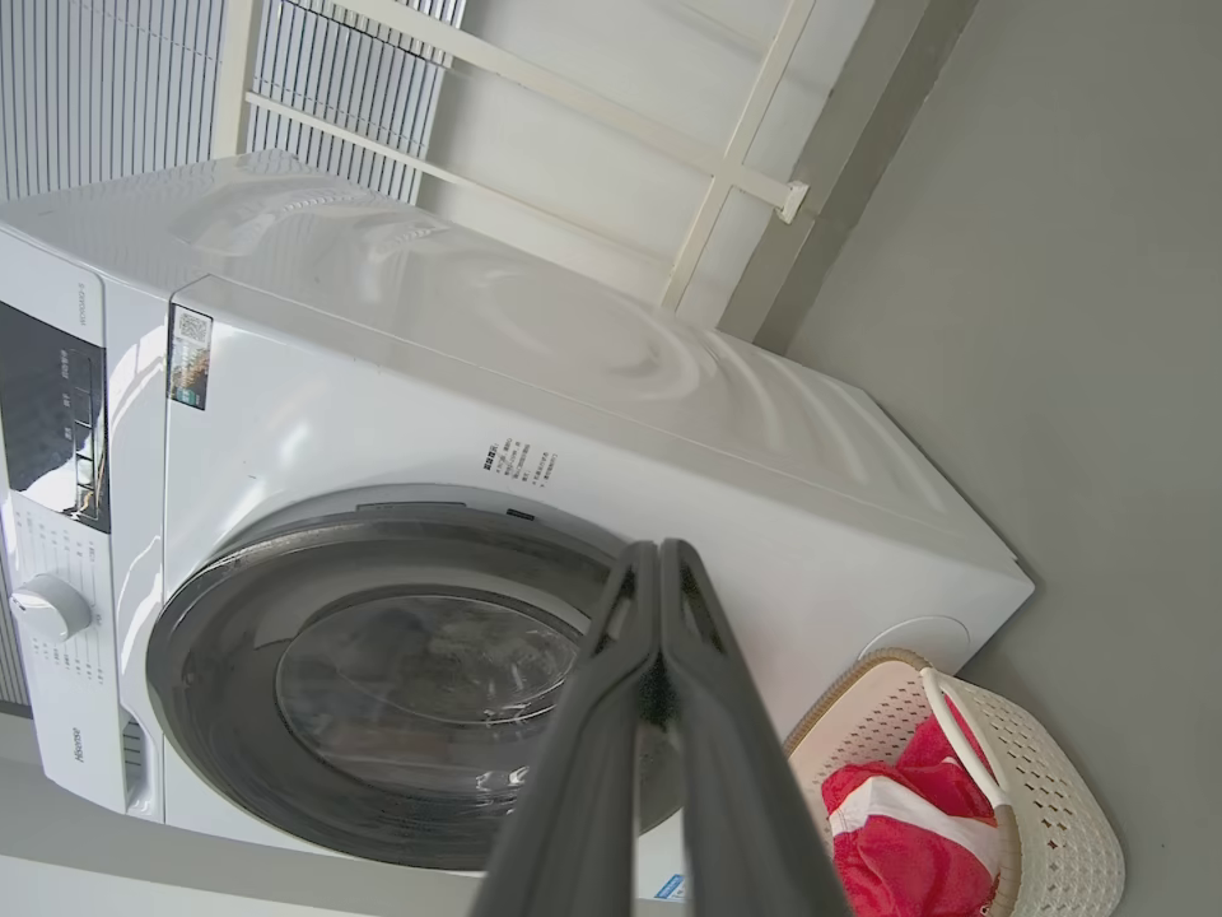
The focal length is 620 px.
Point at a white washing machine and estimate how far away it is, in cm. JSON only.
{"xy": [348, 424], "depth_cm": 43.0}
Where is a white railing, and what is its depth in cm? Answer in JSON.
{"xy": [726, 167], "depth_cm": 123.2}
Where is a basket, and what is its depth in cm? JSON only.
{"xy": [1060, 848], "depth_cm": 41.9}
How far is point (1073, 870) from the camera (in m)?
0.417
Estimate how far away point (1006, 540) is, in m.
0.650
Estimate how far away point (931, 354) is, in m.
0.867
